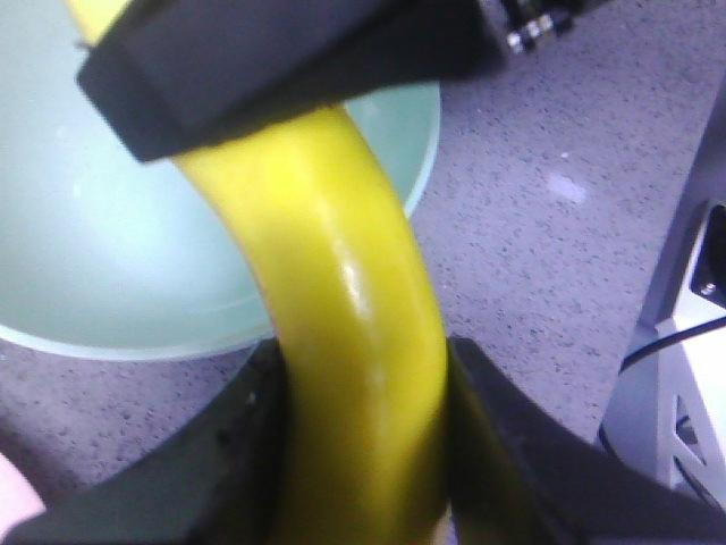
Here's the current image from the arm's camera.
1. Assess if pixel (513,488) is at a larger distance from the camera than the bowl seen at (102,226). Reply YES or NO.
NO
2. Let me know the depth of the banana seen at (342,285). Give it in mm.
approximately 92 millimetres
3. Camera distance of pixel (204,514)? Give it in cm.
approximately 5.6 centimetres
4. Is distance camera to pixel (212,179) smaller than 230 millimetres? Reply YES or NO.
YES
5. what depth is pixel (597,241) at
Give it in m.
approximately 0.305 metres
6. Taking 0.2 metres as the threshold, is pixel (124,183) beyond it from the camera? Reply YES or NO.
YES
